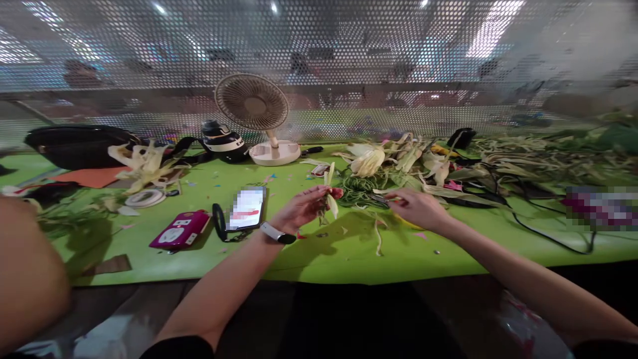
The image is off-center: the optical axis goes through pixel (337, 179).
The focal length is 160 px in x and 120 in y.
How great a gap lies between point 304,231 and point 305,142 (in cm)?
52.9

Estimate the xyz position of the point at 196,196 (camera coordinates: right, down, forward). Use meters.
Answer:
(-0.415, 0.068, 0.461)

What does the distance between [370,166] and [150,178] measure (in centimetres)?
69.5

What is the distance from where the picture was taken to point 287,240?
29.3 centimetres

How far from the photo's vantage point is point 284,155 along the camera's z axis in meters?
0.586

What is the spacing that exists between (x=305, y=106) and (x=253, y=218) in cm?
130.6

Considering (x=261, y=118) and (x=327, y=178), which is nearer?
(x=327, y=178)

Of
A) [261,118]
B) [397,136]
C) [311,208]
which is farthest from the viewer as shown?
[397,136]

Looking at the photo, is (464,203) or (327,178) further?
(464,203)

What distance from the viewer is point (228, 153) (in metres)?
0.603

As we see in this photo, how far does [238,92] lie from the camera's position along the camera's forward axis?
16.47 inches

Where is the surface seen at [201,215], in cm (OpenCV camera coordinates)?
(-33.5, 11.7, 38.6)

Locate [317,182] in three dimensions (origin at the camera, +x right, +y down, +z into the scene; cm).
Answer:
(-6.2, 1.1, 50.8)

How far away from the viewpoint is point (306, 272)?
0.292 m

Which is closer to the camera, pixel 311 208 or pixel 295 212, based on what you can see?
pixel 295 212

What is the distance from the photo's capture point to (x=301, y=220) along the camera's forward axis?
11.64 inches

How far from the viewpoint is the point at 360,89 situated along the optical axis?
0.512 m

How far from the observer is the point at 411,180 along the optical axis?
46.3cm

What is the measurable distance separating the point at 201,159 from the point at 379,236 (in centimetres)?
71.6

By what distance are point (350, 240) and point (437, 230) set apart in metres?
0.173

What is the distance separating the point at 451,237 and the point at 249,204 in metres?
0.458

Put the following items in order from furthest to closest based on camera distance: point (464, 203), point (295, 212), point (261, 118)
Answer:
1. point (261, 118)
2. point (464, 203)
3. point (295, 212)

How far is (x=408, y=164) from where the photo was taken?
50.7 cm
